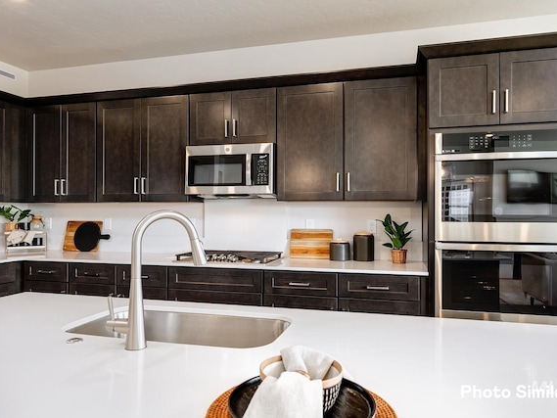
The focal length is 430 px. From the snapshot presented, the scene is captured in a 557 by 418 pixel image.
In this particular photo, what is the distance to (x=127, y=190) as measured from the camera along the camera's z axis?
3711 mm

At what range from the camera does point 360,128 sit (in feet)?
10.3

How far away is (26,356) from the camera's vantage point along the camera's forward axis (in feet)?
3.86

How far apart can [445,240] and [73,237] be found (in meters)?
3.44

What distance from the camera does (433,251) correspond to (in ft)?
8.91

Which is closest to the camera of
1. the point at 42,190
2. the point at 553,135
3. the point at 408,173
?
the point at 553,135

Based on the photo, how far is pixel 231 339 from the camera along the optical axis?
5.48ft

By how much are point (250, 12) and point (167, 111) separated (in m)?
1.08

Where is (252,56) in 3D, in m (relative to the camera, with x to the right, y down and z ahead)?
(-0.23, -1.34, 3.73)

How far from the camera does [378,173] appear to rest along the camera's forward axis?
311 cm

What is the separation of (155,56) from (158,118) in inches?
29.1

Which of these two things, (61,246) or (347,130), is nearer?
(347,130)

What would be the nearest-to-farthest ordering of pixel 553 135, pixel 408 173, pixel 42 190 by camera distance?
pixel 553 135 < pixel 408 173 < pixel 42 190

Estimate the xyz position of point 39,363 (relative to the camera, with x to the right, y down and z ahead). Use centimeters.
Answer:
(-62, 40, 113)

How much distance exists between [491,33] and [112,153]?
3217 millimetres

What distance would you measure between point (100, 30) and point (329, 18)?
1.80 metres

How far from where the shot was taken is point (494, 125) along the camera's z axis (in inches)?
104

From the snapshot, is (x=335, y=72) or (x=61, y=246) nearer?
(x=335, y=72)

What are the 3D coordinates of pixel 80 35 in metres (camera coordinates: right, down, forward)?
(-1.60, -1.41, 3.49)

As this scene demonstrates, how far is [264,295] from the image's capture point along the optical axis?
3.05 meters

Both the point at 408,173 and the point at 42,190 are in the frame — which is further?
the point at 42,190

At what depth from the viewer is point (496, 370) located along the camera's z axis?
1.06 meters

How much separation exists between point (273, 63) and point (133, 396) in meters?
3.22
